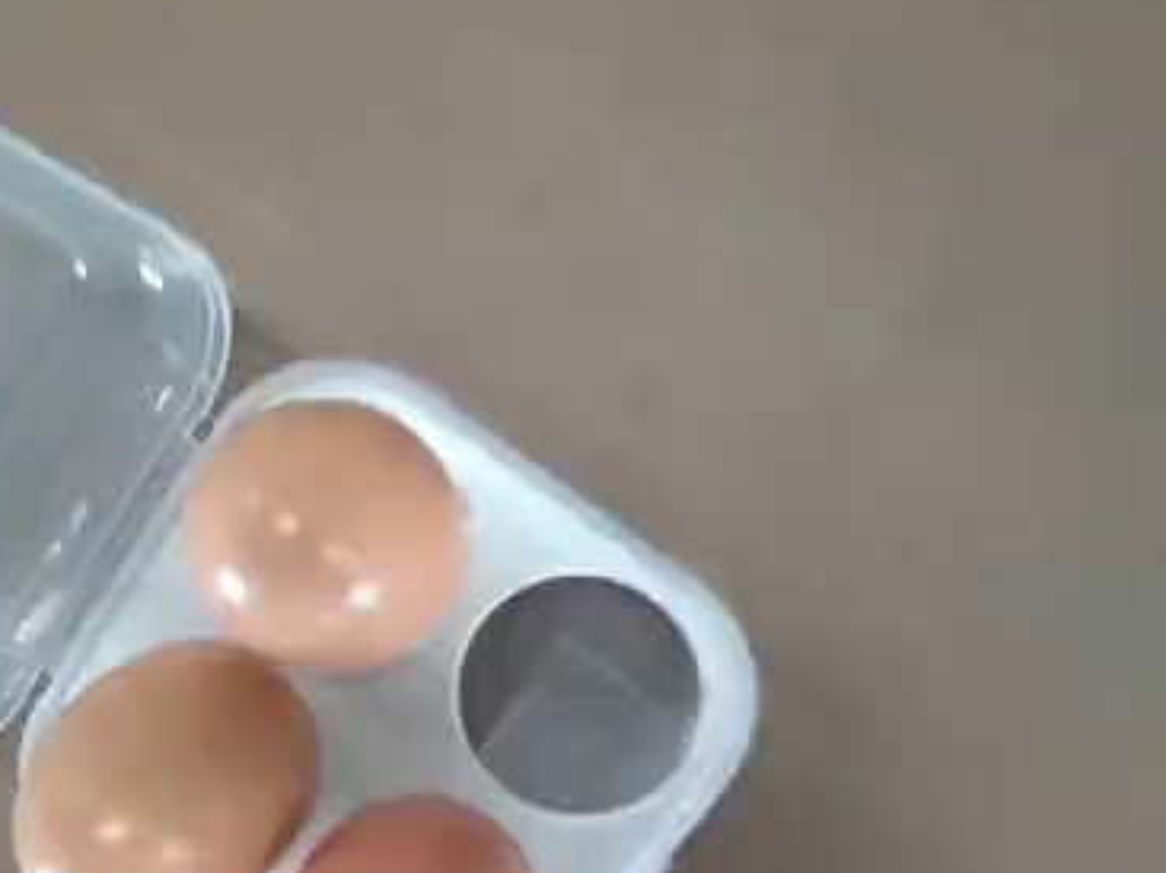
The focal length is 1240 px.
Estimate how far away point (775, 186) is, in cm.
22.6
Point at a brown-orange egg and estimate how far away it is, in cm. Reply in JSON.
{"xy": [323, 530], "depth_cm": 17.9}
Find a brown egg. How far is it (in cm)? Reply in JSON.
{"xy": [170, 785], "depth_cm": 19.1}
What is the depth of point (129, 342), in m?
0.198
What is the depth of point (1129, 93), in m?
0.221
